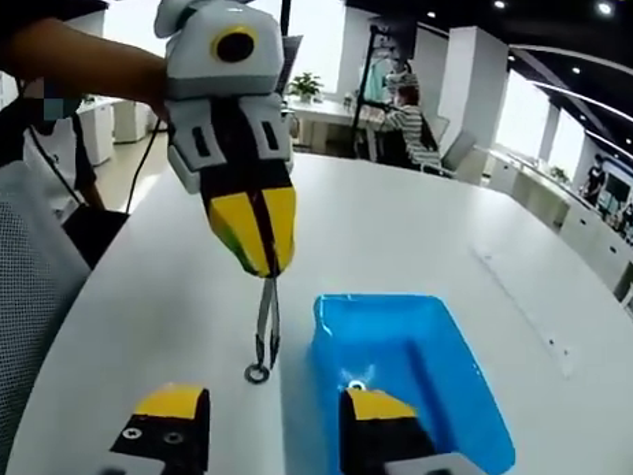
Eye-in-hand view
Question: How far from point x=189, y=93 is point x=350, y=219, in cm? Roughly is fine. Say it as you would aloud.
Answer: Thirty-five centimetres.

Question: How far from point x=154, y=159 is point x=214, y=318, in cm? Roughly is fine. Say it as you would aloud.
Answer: Three hundred twenty centimetres.

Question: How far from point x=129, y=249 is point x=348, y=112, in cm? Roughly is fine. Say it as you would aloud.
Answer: Two hundred thirty centimetres.

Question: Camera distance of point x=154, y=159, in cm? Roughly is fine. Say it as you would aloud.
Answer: Two hundred seventy-eight centimetres.

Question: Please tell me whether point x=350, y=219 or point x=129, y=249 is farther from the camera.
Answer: Point x=350, y=219.

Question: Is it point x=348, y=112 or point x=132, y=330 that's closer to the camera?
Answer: Point x=132, y=330.

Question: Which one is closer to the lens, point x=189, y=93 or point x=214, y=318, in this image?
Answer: Point x=189, y=93.

